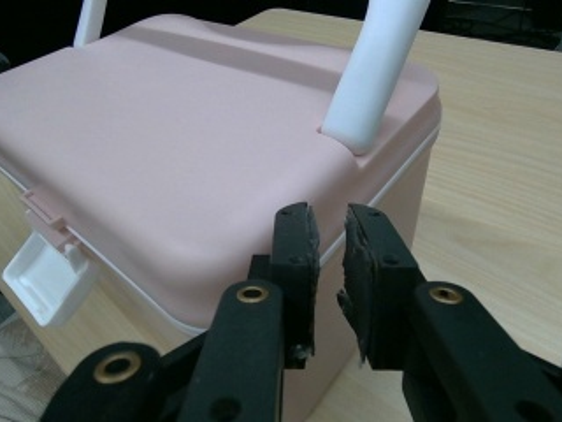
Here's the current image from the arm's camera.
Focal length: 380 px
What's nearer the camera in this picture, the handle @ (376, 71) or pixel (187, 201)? pixel (187, 201)
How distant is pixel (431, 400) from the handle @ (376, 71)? 9.9 cm
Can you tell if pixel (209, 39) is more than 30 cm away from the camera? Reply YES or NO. NO
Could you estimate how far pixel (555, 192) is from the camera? 30.3 cm
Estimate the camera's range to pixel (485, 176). 32.7 cm
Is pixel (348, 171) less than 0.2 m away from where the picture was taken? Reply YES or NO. YES
